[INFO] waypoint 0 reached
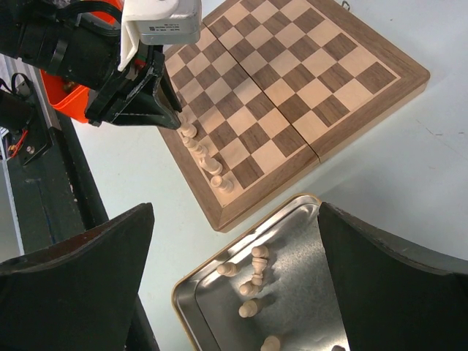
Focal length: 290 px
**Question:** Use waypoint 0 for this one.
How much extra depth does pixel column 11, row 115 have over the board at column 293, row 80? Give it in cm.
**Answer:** ~16.3 cm

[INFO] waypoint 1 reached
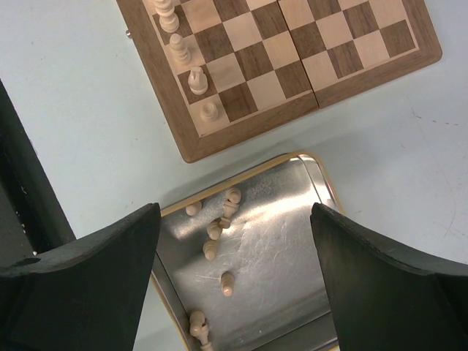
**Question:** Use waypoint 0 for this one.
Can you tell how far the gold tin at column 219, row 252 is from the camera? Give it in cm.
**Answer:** ~28.3 cm

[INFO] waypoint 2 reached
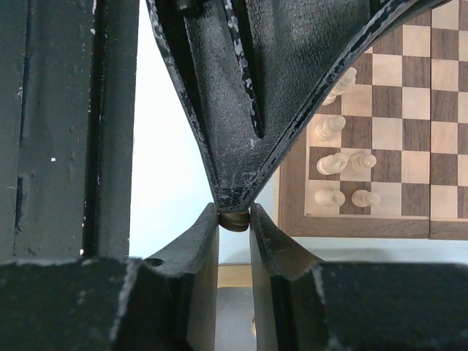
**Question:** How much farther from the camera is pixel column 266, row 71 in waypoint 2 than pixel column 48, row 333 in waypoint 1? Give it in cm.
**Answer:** 2.7 cm

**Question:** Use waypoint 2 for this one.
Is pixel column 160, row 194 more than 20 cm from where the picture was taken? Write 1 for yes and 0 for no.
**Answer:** 1

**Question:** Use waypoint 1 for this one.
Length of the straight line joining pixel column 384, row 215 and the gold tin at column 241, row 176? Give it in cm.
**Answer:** ~17.9 cm

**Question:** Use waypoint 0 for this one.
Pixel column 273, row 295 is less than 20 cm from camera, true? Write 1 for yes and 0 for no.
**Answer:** 0

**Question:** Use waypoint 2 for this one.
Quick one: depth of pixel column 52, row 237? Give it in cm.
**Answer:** ~26.1 cm

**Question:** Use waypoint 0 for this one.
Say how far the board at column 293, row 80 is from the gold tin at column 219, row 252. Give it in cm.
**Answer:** ~21.9 cm

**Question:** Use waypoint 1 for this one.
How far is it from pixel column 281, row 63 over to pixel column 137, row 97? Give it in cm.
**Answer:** ~15.0 cm

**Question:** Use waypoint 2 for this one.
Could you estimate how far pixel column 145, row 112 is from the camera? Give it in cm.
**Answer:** ~27.6 cm

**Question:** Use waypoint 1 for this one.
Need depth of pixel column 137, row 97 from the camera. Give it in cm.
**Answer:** ~29.5 cm

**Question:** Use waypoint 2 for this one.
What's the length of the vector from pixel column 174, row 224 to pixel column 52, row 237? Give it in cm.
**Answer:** ~11.2 cm

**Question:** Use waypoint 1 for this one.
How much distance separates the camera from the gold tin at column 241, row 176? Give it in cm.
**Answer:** ~25.2 cm

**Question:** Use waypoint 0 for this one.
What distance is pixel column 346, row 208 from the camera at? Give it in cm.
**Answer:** ~30.8 cm

